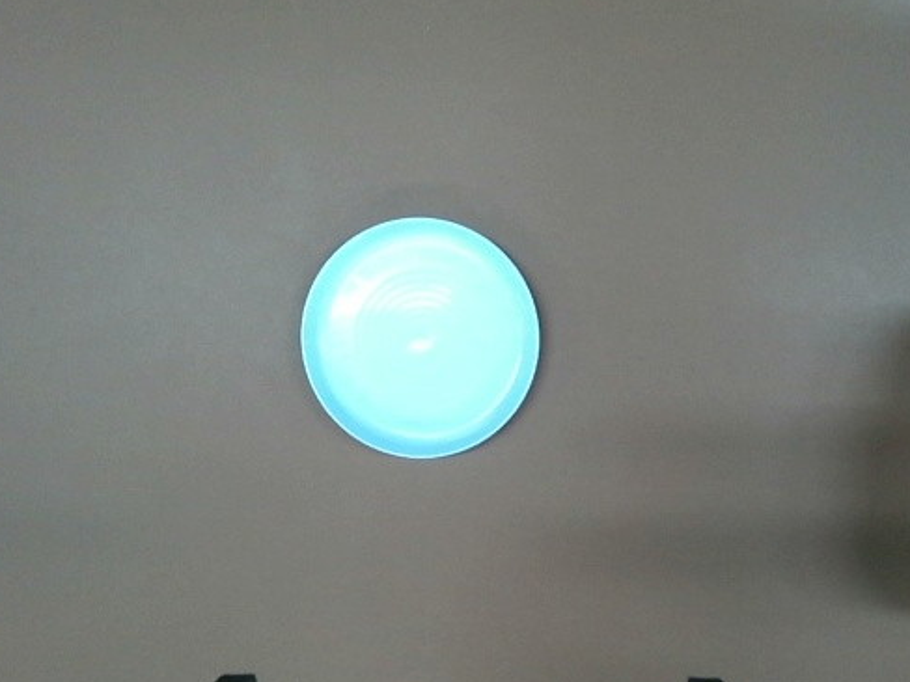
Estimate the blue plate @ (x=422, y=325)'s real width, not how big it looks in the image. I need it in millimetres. 185
